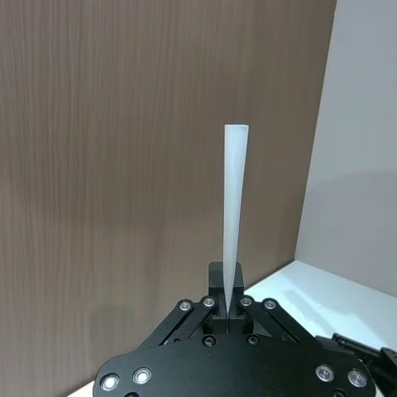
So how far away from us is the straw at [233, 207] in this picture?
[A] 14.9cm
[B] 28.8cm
A
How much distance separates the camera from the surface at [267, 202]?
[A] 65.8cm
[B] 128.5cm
A
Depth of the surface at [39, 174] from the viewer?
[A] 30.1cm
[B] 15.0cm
A
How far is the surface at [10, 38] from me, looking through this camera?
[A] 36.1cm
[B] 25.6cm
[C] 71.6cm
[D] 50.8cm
B
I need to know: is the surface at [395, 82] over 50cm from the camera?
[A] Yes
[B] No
A
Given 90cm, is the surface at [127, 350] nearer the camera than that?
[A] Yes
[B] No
A
